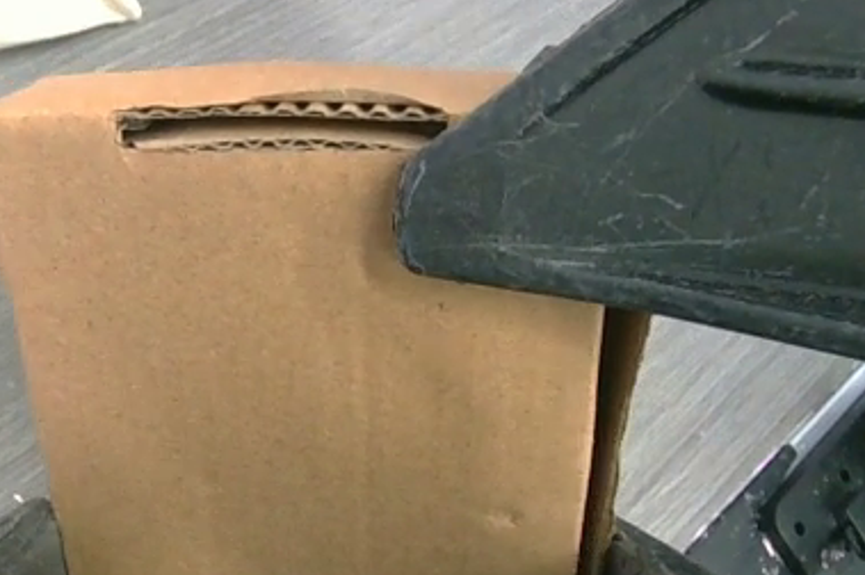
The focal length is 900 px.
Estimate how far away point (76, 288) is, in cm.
11.7
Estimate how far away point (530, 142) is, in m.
0.091
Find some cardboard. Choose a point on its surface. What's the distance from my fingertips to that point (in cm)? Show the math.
Where the fingertips would meet: pixel (324, 527), depth ≈ 14.9 cm
Cardboard: pixel (329, 459), depth ≈ 12.2 cm
Forward = object depth - fingertip depth = 12.2 - 14.9 = -2.7 cm
Right of the fingertips ≈ 0.1 cm
Down from the fingertips ≈ -1.3 cm
Distance = √(forward² + right² + down²) = √((-2.7)² + 0.1² + (-1.3)²) = 3.0 cm
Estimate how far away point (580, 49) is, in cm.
8.6
